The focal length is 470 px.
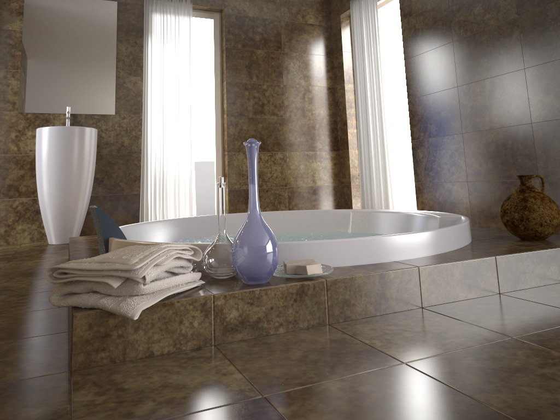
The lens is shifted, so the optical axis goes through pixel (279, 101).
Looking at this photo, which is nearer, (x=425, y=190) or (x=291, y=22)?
(x=425, y=190)

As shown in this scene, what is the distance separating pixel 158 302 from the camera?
117 centimetres

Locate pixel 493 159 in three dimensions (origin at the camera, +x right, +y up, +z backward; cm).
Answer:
(148, -40, -327)

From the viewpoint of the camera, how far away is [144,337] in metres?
1.14

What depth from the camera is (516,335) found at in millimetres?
1186

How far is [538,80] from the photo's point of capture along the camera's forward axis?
9.76 feet

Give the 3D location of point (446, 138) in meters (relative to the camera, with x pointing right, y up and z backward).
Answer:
(1.30, -0.29, -3.69)

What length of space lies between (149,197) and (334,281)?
317cm

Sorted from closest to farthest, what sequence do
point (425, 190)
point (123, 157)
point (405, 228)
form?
point (405, 228) → point (425, 190) → point (123, 157)

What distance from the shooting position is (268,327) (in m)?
1.27

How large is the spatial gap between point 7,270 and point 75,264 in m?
1.68

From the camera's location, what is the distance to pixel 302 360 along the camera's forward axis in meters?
1.08

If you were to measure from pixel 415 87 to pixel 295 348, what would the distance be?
3.18 m

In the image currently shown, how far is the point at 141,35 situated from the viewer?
4.49 metres

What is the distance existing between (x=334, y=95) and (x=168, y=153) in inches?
76.0

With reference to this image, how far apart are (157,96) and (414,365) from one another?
376 centimetres

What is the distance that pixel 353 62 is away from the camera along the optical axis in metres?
5.18

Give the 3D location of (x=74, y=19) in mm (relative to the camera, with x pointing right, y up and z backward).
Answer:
(-1851, 738, -4260)

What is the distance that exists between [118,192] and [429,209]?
266cm

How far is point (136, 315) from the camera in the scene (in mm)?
1079

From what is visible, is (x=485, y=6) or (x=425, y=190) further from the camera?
(x=425, y=190)

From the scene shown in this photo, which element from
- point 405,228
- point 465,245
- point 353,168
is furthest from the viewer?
point 353,168

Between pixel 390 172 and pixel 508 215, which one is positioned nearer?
pixel 508 215
